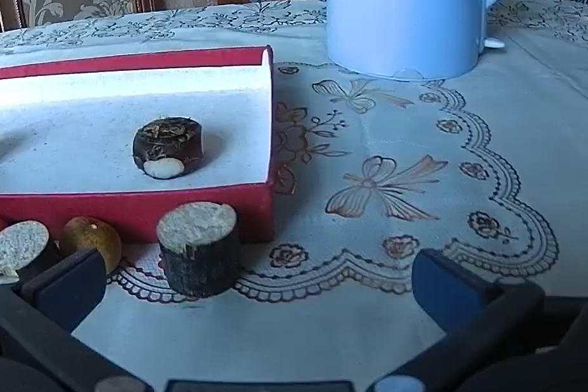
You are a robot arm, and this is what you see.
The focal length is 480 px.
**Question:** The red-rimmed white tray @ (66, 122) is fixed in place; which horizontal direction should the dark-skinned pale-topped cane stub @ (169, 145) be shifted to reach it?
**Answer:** Left

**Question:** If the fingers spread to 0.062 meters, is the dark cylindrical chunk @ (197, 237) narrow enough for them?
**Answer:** Yes

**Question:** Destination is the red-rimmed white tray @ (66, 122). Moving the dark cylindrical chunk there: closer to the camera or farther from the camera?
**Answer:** Farther

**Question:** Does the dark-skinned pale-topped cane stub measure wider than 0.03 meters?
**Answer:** Yes

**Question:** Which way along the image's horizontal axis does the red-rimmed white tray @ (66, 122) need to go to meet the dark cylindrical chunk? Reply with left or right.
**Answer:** Right

